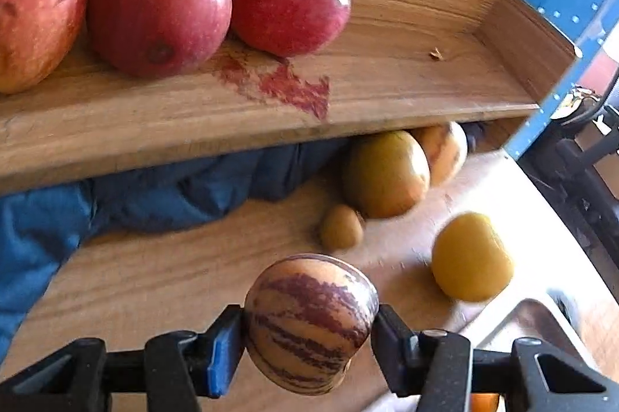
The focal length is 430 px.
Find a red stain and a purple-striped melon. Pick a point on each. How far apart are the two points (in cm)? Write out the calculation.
Red stain: pixel (287, 85), depth ≈ 22.2 cm
Purple-striped melon: pixel (309, 323), depth ≈ 12.4 cm
Gap across the image ≈ 10.0 cm
Depth gap = 22.2 - 12.4 = 9.8 cm
Straight-line distance = √(gap across the image² + depth gap²) = √(10.0² + 9.8²) = 14.0 cm
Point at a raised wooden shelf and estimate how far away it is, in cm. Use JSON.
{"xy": [421, 71], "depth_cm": 29.9}
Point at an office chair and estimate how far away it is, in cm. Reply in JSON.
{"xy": [613, 140], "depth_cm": 118.1}
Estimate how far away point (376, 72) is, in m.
0.269
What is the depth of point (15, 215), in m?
0.142
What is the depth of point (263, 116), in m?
0.200
